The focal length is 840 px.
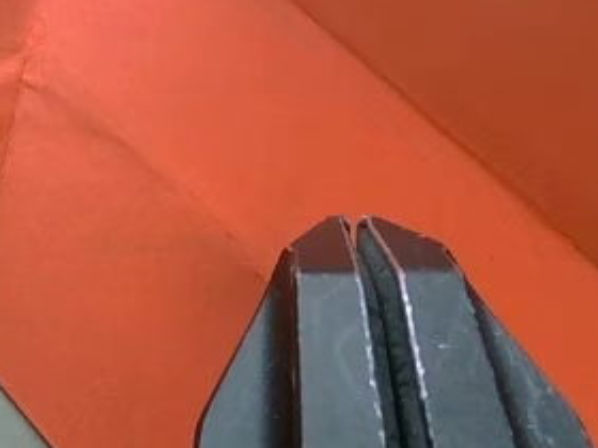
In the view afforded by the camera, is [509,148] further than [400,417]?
Yes

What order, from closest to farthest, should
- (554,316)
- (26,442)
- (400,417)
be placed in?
(400,417) < (26,442) < (554,316)

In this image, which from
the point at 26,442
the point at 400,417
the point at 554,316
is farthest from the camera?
the point at 554,316

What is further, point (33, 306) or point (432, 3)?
point (432, 3)

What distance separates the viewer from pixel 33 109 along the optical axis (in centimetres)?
10.6

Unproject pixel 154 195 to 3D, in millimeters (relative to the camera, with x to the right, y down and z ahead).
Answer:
(-18, -4, 106)

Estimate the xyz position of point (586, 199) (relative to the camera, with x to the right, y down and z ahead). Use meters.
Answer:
(0.043, -0.004, 0.126)

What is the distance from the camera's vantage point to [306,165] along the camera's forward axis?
0.12 meters

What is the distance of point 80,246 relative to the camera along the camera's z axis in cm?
9.9

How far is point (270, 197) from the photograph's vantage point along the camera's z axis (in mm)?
112

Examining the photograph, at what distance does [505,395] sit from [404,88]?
0.07 m

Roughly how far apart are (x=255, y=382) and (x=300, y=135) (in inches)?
2.21

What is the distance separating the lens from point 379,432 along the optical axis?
0.203 ft

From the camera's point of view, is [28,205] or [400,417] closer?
[400,417]

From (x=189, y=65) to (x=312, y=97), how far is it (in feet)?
0.06

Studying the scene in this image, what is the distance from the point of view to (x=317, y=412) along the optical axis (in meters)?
0.06

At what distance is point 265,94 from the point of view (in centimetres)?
12.2

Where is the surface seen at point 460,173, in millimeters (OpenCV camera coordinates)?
(24, -8, 126)

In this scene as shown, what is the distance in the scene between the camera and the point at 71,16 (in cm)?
11.7

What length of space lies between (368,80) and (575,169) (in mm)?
35

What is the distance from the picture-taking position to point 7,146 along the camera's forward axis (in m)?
0.10

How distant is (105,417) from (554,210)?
73 mm

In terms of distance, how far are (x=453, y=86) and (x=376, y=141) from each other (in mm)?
18
